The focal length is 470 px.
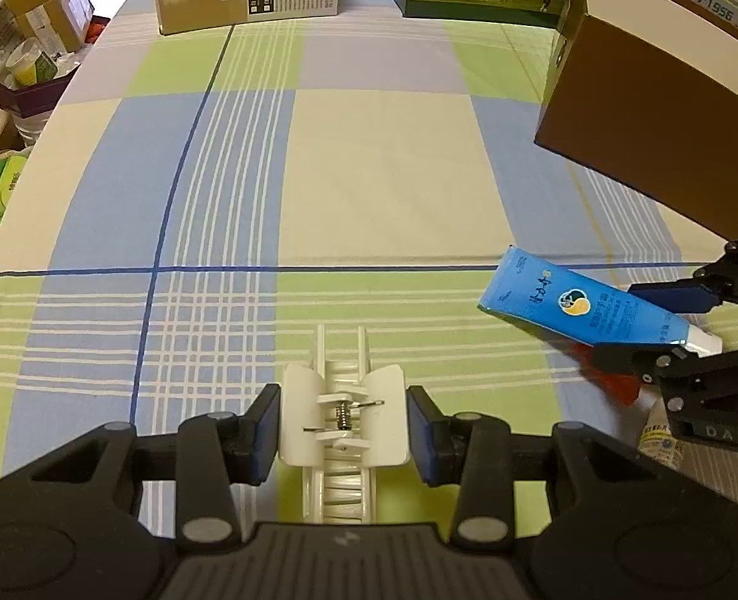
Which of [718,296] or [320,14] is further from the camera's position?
[320,14]

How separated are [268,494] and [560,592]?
17.2 cm

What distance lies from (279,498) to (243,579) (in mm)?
157

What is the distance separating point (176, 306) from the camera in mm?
242

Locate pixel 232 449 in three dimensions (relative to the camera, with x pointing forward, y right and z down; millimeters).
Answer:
(99, -30, 34)

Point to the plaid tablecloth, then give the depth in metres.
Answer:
[373, 157], 0.316 metres

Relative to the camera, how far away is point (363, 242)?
0.277 meters

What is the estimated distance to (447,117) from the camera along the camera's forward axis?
34.9cm

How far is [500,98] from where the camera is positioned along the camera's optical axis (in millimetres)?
373

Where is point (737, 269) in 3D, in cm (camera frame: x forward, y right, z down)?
(18.8, 19.1, -1.3)

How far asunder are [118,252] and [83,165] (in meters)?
0.093

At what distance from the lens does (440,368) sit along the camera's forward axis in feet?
0.791

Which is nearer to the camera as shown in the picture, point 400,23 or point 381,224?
point 381,224

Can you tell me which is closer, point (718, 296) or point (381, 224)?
point (718, 296)

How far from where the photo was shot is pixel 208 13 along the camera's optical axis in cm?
37.6

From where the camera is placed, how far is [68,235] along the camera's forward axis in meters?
0.256

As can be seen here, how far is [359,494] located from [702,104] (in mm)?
325

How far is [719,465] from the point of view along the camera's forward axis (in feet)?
0.720
